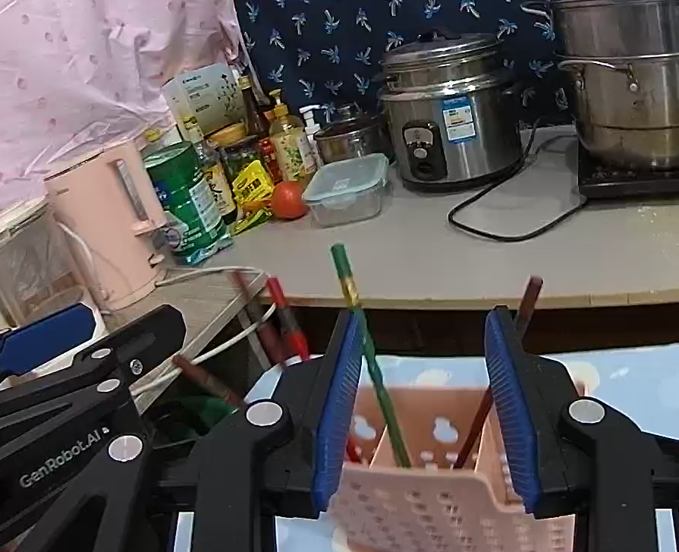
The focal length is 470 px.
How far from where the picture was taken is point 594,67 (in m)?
0.529

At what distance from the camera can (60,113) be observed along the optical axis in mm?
752

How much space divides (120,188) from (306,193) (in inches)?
13.21

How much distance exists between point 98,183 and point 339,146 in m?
0.553

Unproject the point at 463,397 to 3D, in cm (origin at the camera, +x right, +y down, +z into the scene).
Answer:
(7.3, 7.6, 27.4)

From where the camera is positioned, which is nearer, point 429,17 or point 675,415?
point 675,415

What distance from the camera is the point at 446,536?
0.265m

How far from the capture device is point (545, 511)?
0.066 meters

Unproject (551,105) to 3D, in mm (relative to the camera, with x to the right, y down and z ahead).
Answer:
(470, -376, 924)

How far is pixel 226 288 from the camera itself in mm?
692

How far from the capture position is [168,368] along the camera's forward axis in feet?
1.782

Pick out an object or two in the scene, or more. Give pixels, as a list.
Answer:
- green chopstick [371, 359]

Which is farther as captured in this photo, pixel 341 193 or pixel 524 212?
pixel 341 193

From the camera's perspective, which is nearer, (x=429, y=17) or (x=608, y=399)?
(x=608, y=399)

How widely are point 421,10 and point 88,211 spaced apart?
0.798 meters

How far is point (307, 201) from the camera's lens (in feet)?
2.691

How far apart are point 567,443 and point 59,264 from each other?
844 millimetres

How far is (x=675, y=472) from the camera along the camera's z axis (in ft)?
0.198
